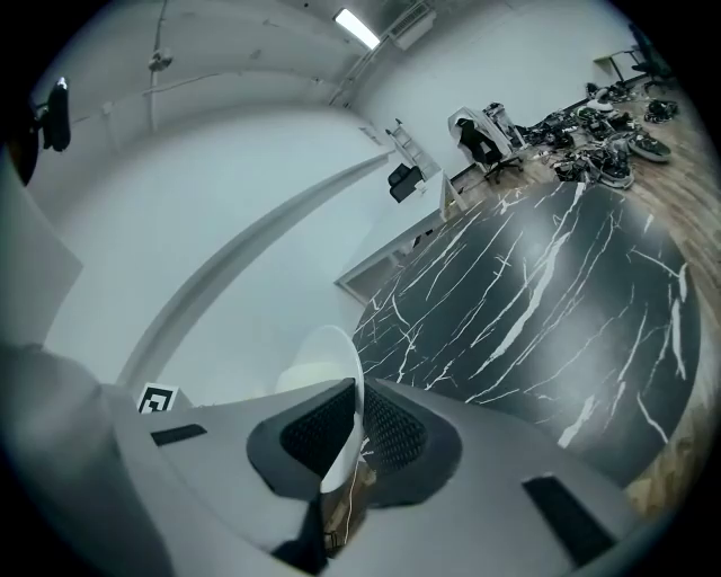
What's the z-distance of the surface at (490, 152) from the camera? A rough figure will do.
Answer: Estimated at 149 cm.
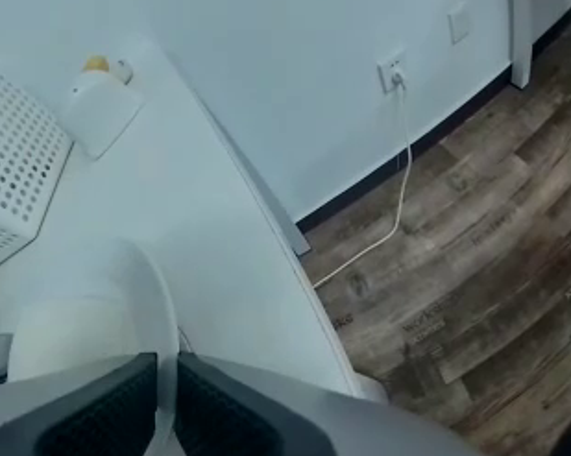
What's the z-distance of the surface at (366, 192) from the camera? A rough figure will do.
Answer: Estimated at 93 cm.
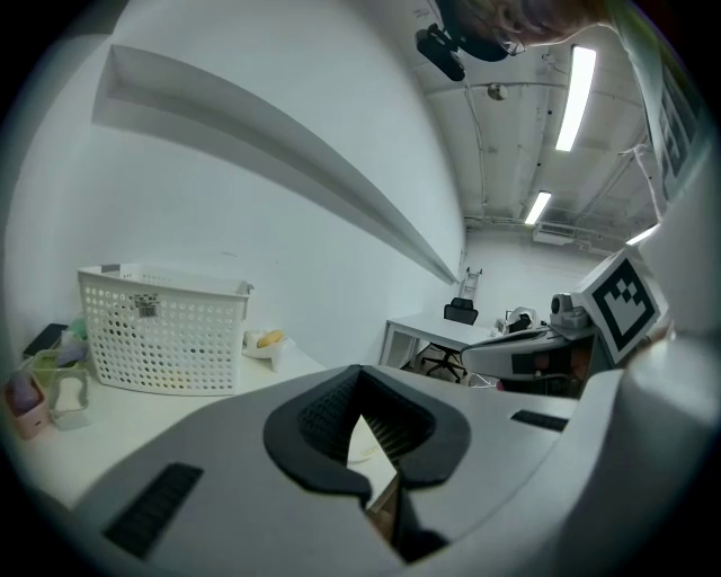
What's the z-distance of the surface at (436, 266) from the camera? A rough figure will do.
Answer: Estimated at 244 cm.
